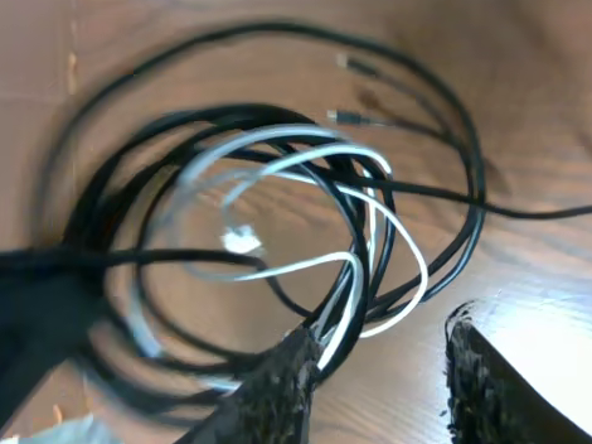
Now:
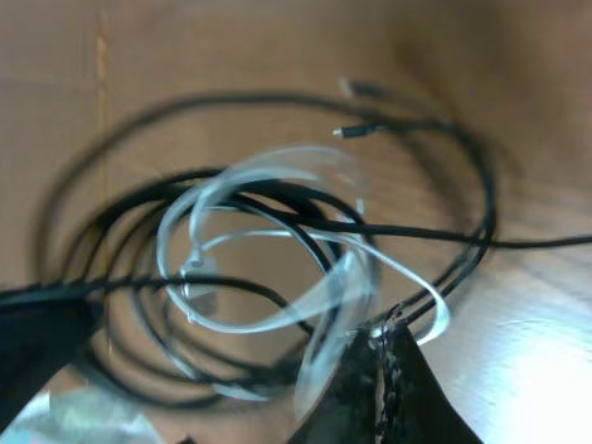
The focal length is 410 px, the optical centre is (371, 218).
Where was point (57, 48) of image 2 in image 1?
[23, 64]
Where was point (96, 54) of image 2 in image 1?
[66, 70]
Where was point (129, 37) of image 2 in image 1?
[104, 50]
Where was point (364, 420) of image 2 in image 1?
on the gripper
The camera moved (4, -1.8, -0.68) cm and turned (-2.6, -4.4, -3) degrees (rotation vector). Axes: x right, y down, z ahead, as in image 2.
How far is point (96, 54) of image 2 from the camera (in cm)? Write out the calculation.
Same point in image 1: (66, 70)
Lens distortion: small
Corrected for the turn = (66, 70) rotated by (2.6, 4.4, 3) degrees = (116, 42)
Parallax in x = 116 − 96 = 20 px
Pixels from centre = 116 − 371 = -255 px
Depth = (focal length × move right − pixels from centre × move ahead) ÷ parallax = (410 × 4 − (-255) × (-0.68)) ÷ 20 = (1640 − 173.4) ÷ 20 = 1466.6 ÷ 20 = 73.3 cm
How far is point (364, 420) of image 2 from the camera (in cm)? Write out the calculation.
Same point in image 1: it moves with the camera, so can't triangulate
Depth ≈ 6.4 cm
